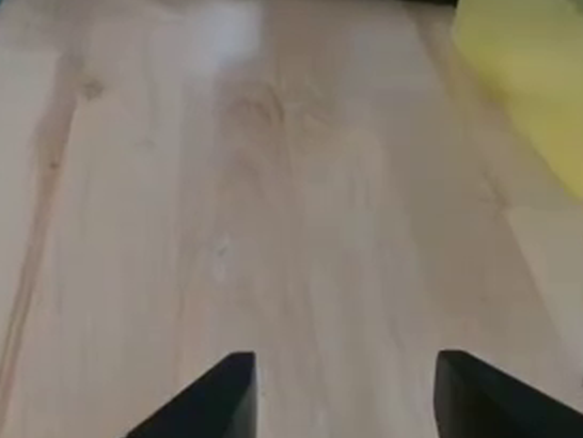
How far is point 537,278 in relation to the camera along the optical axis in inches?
10.89

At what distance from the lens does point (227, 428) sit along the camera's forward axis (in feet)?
0.251

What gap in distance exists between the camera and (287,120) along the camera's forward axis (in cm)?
33.1

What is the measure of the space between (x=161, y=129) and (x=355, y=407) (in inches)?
6.13

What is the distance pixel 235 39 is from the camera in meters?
0.383

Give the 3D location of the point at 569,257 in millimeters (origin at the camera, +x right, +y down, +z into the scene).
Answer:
(117, 16, 292)

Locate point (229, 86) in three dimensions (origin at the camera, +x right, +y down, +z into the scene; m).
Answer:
(-0.030, -0.065, 0.343)

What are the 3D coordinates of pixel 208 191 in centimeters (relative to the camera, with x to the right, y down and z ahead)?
(-3.3, -1.1, 27.8)

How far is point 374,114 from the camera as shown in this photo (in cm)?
35.1

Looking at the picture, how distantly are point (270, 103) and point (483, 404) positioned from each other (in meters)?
0.267

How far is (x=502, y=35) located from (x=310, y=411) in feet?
0.830

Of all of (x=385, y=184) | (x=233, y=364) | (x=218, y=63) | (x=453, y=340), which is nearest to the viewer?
(x=233, y=364)

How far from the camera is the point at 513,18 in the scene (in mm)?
363

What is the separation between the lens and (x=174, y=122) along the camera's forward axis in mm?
311

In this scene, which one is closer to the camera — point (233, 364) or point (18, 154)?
point (233, 364)

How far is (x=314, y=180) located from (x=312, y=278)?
6.1 cm

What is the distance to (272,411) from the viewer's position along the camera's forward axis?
0.666 feet

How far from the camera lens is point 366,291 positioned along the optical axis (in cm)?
25.1

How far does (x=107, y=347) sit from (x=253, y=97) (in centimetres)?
16.8

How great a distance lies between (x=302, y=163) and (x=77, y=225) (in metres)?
0.104

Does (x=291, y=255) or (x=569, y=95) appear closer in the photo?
(x=291, y=255)

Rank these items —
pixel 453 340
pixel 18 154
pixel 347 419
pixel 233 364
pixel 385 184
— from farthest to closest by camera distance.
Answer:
pixel 385 184, pixel 18 154, pixel 453 340, pixel 347 419, pixel 233 364
